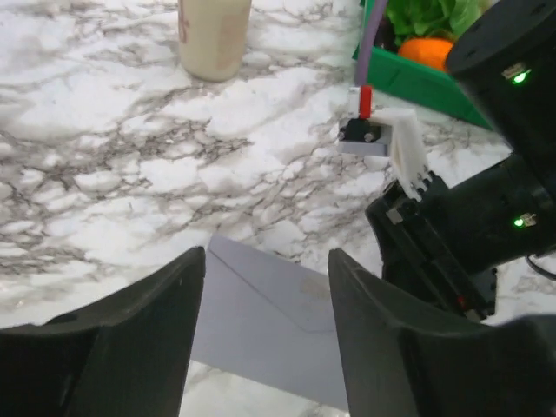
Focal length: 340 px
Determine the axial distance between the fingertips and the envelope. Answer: 0.033 m
